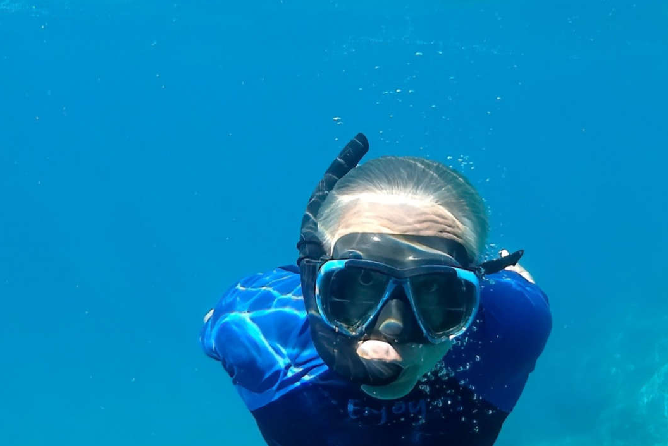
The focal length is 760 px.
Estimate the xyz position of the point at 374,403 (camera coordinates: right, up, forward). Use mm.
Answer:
(123, -562, 2396)

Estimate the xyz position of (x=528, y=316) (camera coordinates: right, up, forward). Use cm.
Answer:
(70, -34, 282)

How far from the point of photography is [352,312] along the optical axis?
2092 millimetres

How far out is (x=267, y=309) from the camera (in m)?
2.81

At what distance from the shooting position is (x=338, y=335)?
6.85 feet

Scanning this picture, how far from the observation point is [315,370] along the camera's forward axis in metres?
2.50

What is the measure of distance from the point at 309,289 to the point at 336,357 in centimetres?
21

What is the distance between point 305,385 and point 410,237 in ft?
2.17

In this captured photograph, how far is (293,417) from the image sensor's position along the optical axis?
252 centimetres

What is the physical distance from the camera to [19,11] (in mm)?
27277

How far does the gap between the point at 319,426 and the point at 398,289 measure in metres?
0.67

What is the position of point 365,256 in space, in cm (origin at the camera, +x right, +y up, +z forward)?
(9, -9, 207)

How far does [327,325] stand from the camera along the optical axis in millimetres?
2098

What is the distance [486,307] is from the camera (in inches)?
108

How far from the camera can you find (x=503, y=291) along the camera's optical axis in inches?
112
